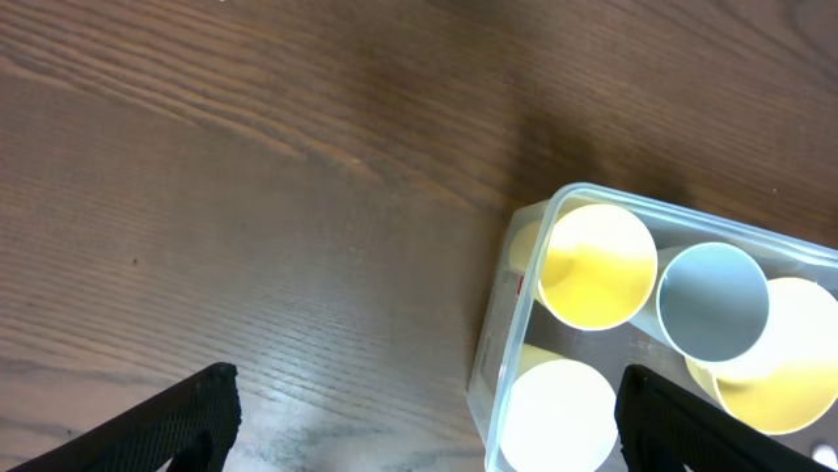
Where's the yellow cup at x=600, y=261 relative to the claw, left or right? Hmm, right.
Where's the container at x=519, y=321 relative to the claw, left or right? Hmm, right.
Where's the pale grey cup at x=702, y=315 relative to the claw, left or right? Hmm, right.
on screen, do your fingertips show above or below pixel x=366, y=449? The fingertips appear above pixel x=366, y=449 in the photo.
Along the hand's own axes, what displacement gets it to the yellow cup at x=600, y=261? Shift 0.126 metres right, 0.076 metres down and 0.193 metres forward.
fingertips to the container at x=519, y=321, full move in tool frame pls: In the end effector's frame, the offset from the fingertips to the container at x=519, y=321 is 0.055 metres right, 0.077 metres down and 0.125 metres forward.
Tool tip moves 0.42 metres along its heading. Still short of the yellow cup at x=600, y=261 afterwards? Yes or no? No.
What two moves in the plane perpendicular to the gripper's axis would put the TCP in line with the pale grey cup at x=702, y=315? You'd move 0.198 metres right and 0.109 metres down.
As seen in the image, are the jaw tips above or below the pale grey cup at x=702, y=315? In the image, the jaw tips are below the pale grey cup at x=702, y=315.
